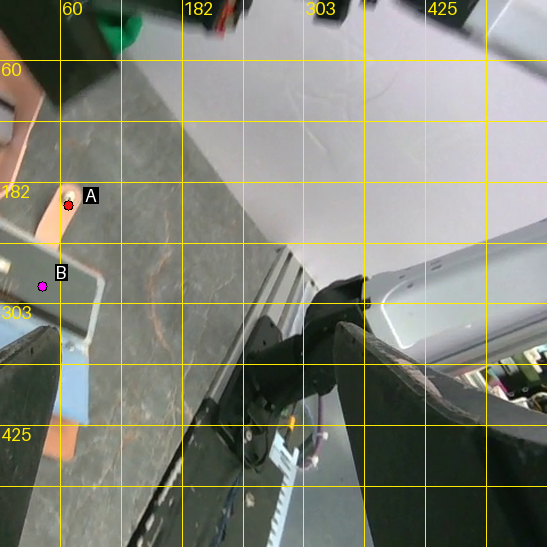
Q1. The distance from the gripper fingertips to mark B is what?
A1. ~23.0 centimeters

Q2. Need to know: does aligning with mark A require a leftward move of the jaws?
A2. yes

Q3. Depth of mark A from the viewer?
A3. ~40.4 centimeters

